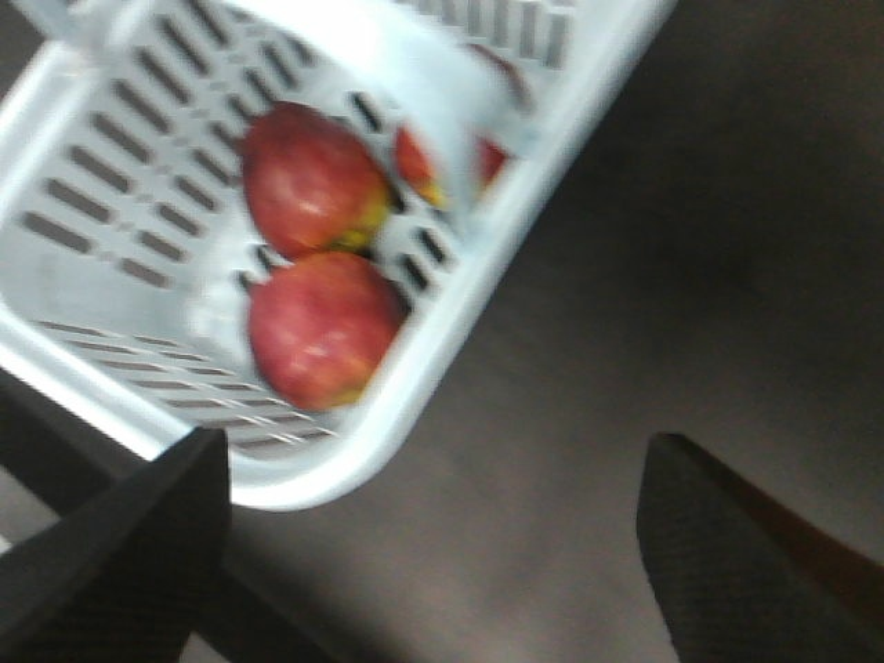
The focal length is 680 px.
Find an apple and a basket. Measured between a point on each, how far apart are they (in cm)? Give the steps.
Apple: pixel (326, 316), depth ≈ 31.3 cm
Basket: pixel (130, 242), depth ≈ 32.7 cm
Difference in the image plane ≈ 10.2 cm
Depth difference = 32.7 - 31.3 = 1.4 cm
Distance = √(difference in the image plane² + depth difference²) = √(10.2² + 1.4²) = 10.3 cm
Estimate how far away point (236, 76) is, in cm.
33.0
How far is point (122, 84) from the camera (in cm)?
28.6
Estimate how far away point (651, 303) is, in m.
0.370
